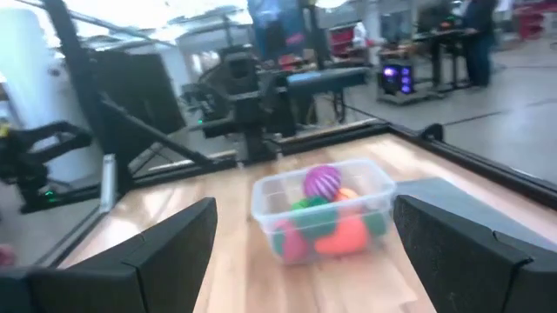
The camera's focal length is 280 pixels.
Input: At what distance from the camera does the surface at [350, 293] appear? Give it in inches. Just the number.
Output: 11.9
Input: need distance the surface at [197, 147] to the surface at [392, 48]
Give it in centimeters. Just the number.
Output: 458.0
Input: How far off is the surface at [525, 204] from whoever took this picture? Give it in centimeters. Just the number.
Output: 38.3
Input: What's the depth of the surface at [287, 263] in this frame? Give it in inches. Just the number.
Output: 14.2
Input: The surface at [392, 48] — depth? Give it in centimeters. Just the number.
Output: 448.7
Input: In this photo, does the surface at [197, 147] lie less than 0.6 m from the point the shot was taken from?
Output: No
